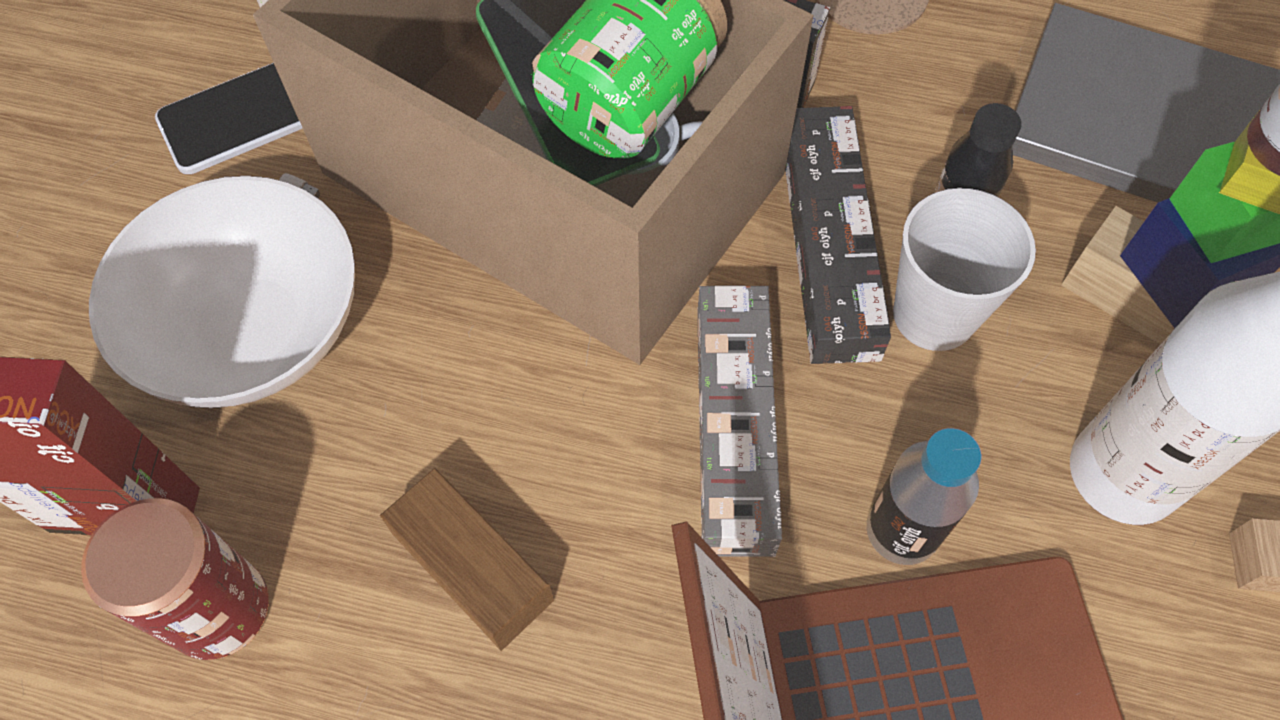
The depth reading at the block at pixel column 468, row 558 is 67 centimetres.
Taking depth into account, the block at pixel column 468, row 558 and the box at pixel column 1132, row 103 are 62 centimetres apart.
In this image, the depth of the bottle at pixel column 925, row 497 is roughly 62 centimetres.
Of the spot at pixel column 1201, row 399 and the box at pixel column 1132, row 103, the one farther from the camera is the box at pixel column 1132, row 103.
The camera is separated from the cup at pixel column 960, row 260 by 78 centimetres.
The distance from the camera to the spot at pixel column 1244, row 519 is 72 centimetres.
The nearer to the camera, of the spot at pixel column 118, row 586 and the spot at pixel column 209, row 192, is the spot at pixel column 118, row 586.
